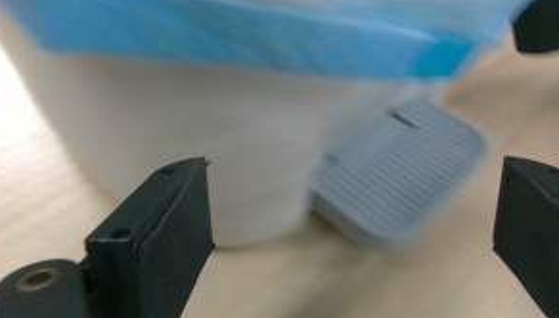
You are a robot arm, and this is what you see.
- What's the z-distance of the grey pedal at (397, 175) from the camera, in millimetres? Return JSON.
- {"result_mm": 153}
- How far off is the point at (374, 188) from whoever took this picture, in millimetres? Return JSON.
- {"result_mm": 149}
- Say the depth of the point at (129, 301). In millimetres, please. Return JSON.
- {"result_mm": 67}
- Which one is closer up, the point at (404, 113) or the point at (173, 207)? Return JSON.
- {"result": "point at (173, 207)"}
